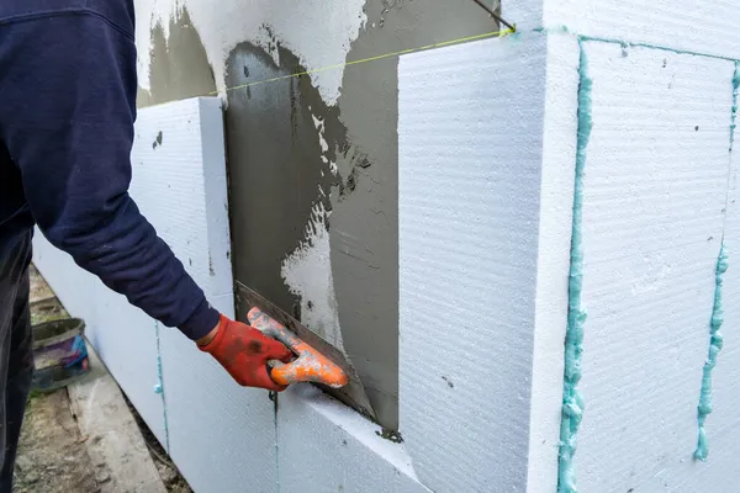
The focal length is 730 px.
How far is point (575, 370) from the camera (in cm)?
76.4
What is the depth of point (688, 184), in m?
0.84
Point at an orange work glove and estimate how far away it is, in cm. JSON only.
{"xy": [246, 354], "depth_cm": 106.6}
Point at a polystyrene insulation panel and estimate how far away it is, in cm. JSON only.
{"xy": [654, 271], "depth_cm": 82.5}
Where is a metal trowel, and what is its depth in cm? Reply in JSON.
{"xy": [307, 354], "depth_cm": 109.4}
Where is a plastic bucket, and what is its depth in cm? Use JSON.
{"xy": [59, 353], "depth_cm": 230.6}
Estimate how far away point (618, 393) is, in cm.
82.3
